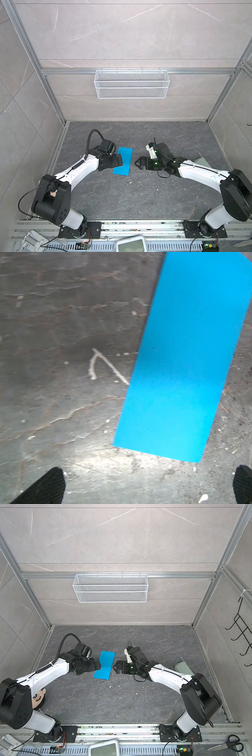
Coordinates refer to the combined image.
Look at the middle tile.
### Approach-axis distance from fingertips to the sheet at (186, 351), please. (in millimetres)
106 millimetres

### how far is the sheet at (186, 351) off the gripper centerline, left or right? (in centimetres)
right by 4.0 centimetres

